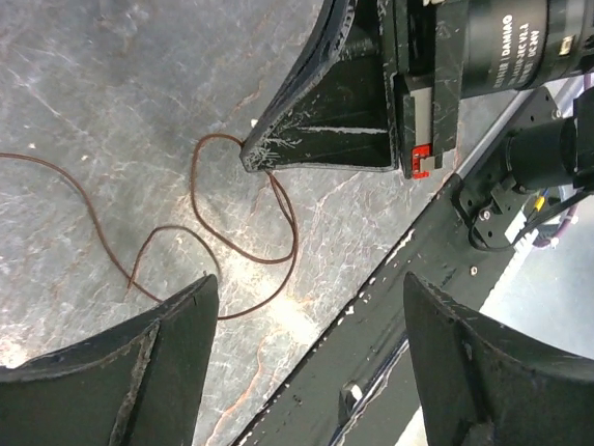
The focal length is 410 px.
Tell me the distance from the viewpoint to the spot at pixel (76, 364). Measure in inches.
2.9 inches

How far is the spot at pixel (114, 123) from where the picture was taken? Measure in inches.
10.0 inches

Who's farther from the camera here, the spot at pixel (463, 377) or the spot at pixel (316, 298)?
the spot at pixel (316, 298)

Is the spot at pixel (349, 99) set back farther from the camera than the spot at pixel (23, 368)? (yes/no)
yes

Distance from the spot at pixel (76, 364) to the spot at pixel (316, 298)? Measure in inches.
9.6 inches

